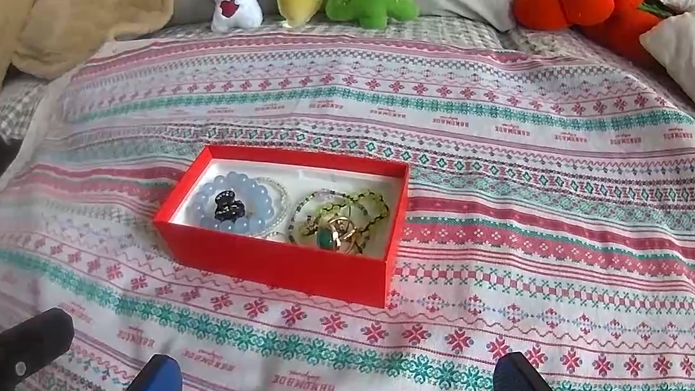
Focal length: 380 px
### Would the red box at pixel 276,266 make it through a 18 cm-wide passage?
yes

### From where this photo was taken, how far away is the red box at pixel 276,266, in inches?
10.0 in

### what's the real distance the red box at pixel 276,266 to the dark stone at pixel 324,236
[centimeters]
4.2 cm

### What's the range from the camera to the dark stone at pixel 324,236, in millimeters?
238 mm

